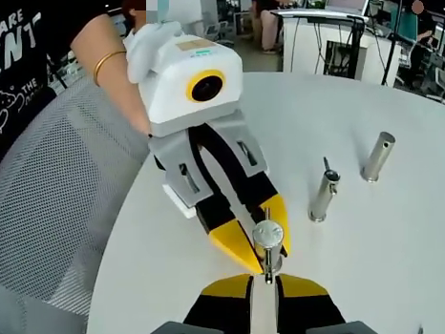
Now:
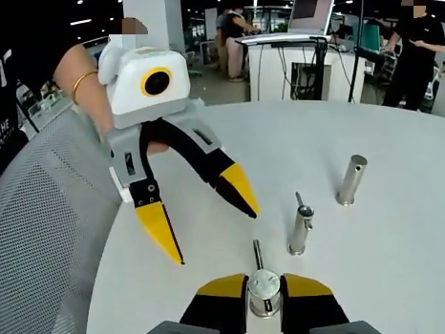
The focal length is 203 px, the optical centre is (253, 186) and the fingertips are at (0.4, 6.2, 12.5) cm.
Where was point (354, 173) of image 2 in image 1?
[381, 150]
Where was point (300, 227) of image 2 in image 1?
[324, 192]
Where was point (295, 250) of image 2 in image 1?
[316, 217]
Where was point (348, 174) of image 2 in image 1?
[375, 150]
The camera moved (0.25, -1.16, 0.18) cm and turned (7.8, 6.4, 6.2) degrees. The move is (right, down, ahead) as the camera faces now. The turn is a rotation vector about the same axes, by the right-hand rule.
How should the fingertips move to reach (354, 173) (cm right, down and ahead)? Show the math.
Match in image 1: (381, 150)
Lens distortion: too large to triangulate
Estimated depth ≈ 19.9 cm
Right of the camera ≈ 10.8 cm
Down from the camera ≈ -1.4 cm
From the fingertips = (right, down, depth) - fingertips = (10.8, -1.4, 19.9) - (0.4, 6.2, 12.5) = (10.4, -7.6, 7.4) cm
Between the fingers? no
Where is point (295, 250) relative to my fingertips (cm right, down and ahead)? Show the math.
Match in image 1: (316, 217)
Lens distortion: too large to triangulate
Estimated depth ≈ 18.7 cm
Right of the camera ≈ 4.0 cm
Down from the camera ≈ 6.2 cm
From the fingertips = (right, down, depth) - fingertips = (4.0, 6.2, 18.7) - (0.4, 6.2, 12.5) = (3.6, 0.0, 6.2) cm
Between the fingers? no
